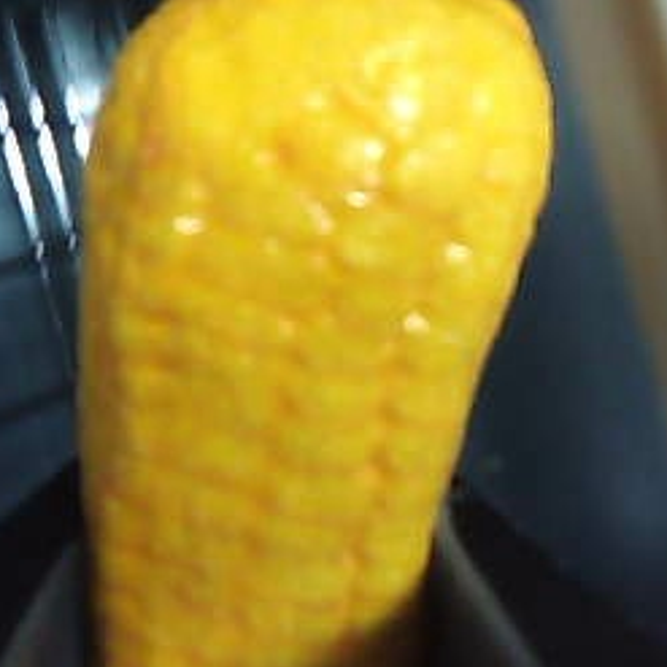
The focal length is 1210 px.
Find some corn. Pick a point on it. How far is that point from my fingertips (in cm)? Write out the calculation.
Where the fingertips would meet: pixel (255, 487), depth ~ 13.4 cm
Corn: pixel (322, 149), depth ~ 8.8 cm
Forward = object depth - fingertip depth = 8.8 - 13.4 = -4.6 cm
Right of the fingertips ~ 0.5 cm
Down from the fingertips ~ -3.3 cm
Total distance = sqrt(forward**2 + right**2 + down**2) = sqrt((-4.6)**2 + 0.5**2 + (-3.3)**2) = 5.7 cm
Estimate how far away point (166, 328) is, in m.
0.093
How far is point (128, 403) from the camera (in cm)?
9.7
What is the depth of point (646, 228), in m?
0.126
